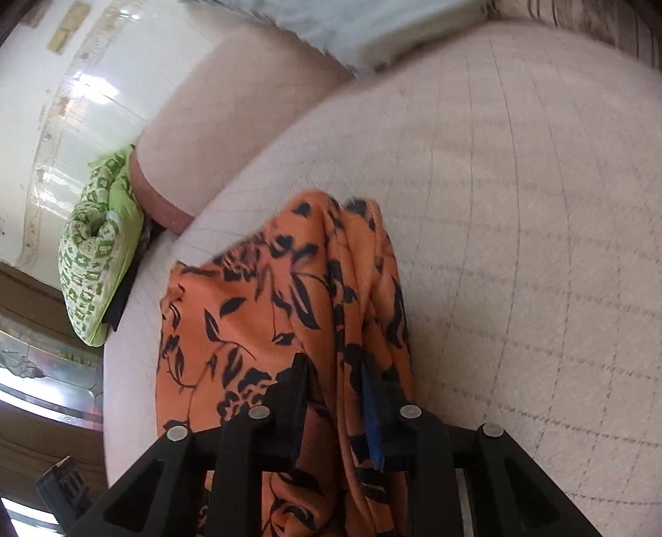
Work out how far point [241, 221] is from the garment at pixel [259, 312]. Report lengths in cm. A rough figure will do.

about 21 cm

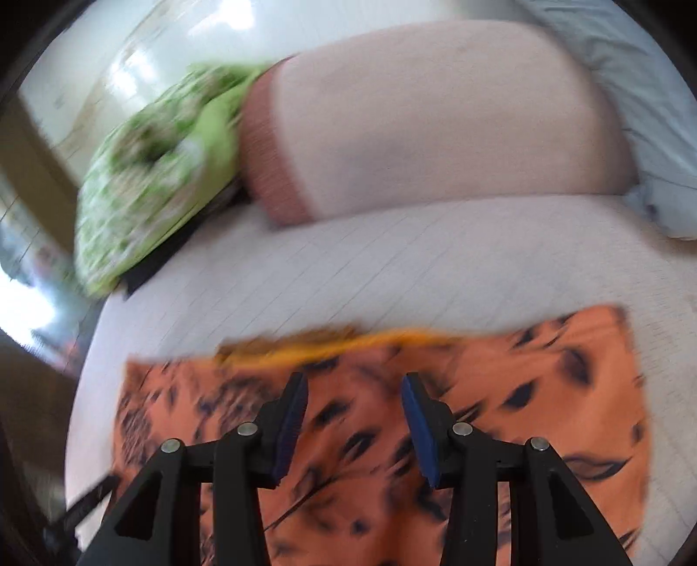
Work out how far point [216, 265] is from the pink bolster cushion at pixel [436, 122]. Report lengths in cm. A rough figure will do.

about 33 cm

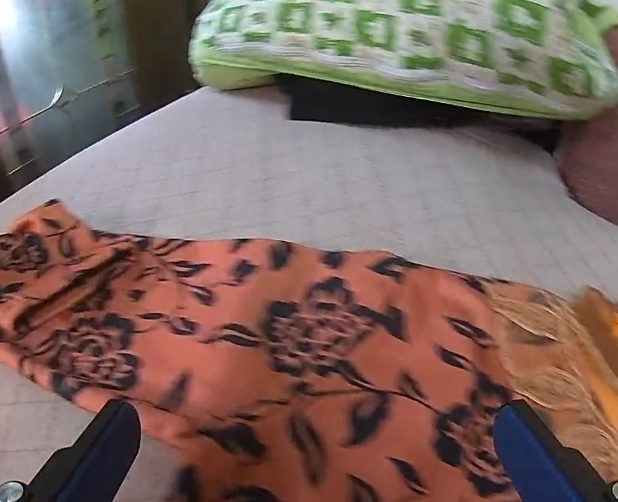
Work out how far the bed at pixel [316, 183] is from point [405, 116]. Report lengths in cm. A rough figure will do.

about 14 cm

